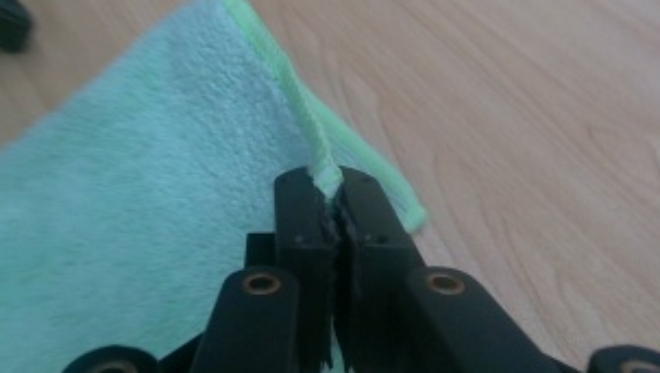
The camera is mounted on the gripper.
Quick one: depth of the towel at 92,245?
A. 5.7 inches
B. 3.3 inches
A
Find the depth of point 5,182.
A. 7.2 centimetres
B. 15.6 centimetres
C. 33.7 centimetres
B
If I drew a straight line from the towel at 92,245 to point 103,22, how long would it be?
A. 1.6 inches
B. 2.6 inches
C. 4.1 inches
C
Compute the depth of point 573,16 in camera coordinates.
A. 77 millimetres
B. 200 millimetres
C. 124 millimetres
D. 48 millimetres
B
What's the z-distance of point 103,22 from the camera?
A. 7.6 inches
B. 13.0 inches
A
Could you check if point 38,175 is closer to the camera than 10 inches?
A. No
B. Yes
B
